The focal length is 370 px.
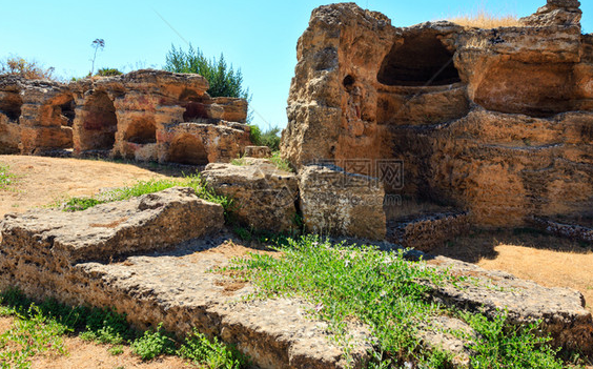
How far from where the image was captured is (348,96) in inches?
355

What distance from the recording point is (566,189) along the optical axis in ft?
30.2

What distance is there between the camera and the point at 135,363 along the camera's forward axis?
145 inches

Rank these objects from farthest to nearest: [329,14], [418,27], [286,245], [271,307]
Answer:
[418,27], [329,14], [286,245], [271,307]

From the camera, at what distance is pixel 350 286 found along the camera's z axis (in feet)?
12.9

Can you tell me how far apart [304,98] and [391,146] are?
11.9 ft

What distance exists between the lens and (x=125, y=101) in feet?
52.4

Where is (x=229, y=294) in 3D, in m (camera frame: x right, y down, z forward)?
(-0.68, 1.16, 4.02)

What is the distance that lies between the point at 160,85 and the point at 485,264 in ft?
45.1

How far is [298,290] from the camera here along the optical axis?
13.1 ft

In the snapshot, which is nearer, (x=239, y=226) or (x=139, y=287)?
(x=139, y=287)

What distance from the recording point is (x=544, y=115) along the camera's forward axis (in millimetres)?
10604

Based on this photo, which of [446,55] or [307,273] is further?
[446,55]

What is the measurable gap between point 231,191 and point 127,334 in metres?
2.89

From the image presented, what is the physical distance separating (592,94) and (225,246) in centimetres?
1058

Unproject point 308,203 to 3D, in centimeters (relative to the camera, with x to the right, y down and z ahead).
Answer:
(24, 32, 633)

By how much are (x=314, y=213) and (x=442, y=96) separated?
623cm

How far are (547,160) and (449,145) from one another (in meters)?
2.54

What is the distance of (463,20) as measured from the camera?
11061 mm

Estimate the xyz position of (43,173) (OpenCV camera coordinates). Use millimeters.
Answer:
(-7553, -322, 12034)

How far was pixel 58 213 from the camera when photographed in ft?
19.4

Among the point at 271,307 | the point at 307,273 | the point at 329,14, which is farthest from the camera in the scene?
the point at 329,14

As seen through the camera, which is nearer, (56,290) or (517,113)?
(56,290)
